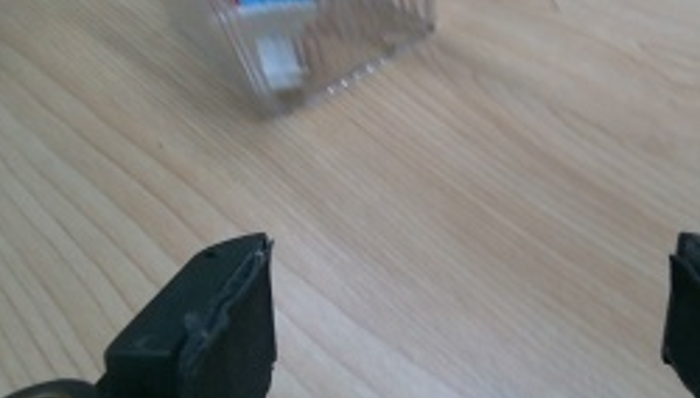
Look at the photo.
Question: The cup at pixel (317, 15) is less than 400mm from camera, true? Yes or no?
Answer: yes

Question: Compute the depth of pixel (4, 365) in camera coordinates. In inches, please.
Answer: about 7in

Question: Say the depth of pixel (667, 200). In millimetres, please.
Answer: about 172mm

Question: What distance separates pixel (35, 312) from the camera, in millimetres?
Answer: about 196mm

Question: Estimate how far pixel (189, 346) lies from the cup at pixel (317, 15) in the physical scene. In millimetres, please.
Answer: about 166mm

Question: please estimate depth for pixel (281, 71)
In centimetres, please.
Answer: about 22cm

